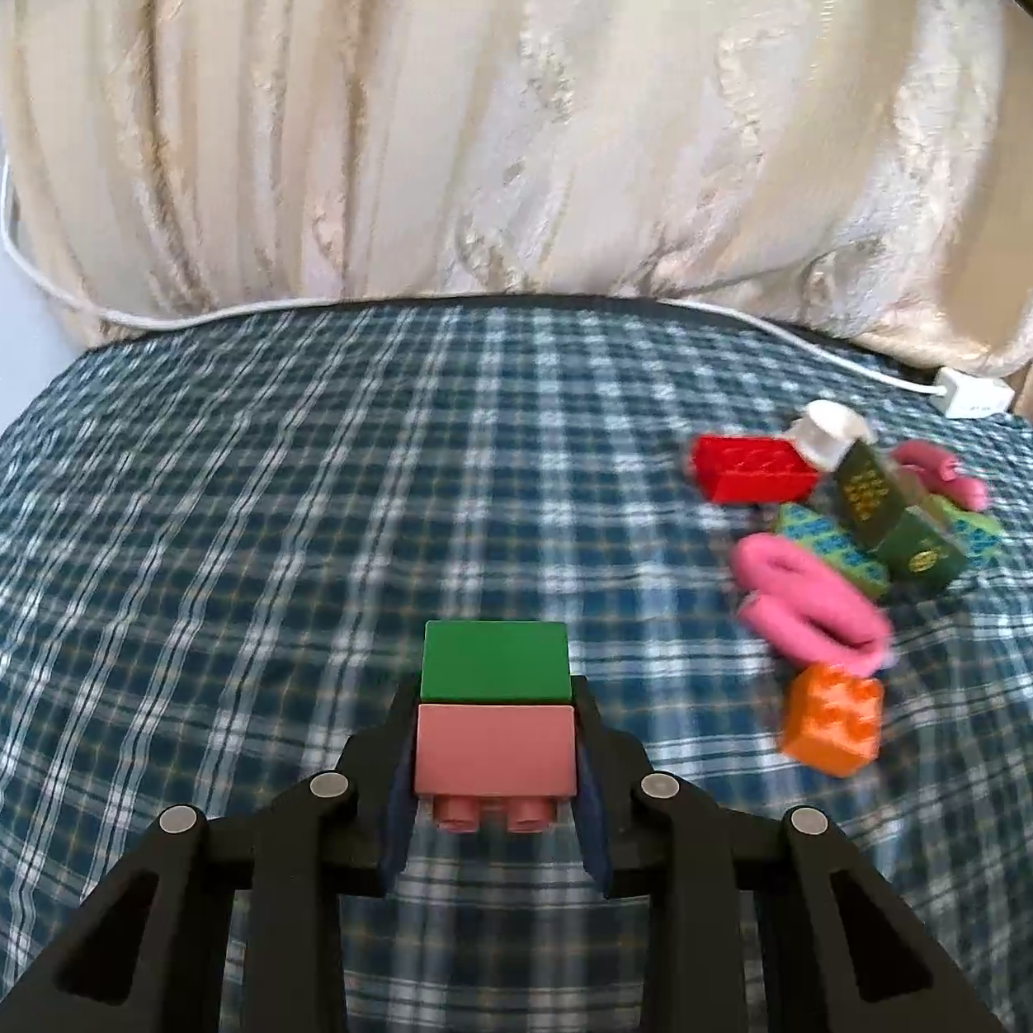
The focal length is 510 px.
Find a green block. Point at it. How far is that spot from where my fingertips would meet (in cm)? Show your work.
Where the fingertips would meet: pixel (490, 689), depth ≈ 13.1 cm
Green block: pixel (473, 661), depth ≈ 10.8 cm
Ahead = object depth − fingertip depth = 10.8 − 13.1 = -2.3 cm
Right of the fingertips ≈ -0.4 cm
Down from the fingertips ≈ -1.2 cm
Total distance = √(ahead² + right² + down²) = √((-2.3)² + (-0.4)² + (-1.2)²) = 2.6 cm
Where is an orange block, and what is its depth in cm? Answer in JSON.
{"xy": [835, 709], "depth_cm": 13.9}
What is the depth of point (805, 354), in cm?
38.6
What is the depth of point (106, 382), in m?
0.349
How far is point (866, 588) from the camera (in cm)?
18.6
